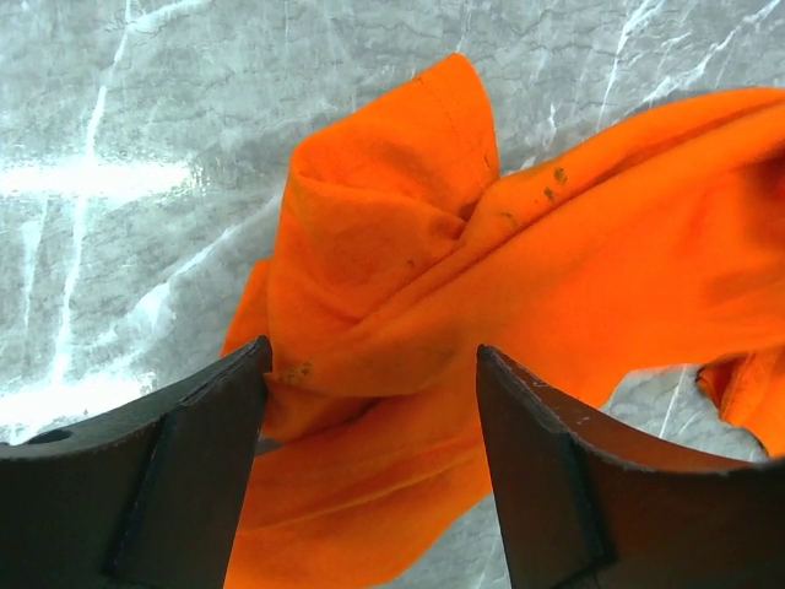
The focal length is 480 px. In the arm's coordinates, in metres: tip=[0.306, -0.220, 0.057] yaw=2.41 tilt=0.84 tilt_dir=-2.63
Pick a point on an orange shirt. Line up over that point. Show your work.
Orange shirt: at (406, 307)
Going straight down, the gripper lands at: (368, 352)
Offset right in the image ≈ 0.014 m
Offset up in the image ≈ 0.014 m
Image right, in the arm's axes = (cos(yaw), sin(yaw)) = (cos(2.41), sin(2.41)) = (-0.744, 0.668)
Image up, in the arm's axes = (-sin(yaw), cos(yaw)) = (-0.668, -0.744)
Move = offset right * image right + offset up * image up = 0.014 * (-0.744, 0.668) + 0.014 * (-0.668, -0.744) = (-0.020, -0.001) m
New position = tip + move = (0.306, -0.220) + (-0.020, -0.001) = (0.286, -0.221) m
Distance to move = sqrt((-0.020)^2 + (-0.001)^2) = 0.02002 m
Already lined up (within 0.02 m)? 0.02002 >= 0.02, so no
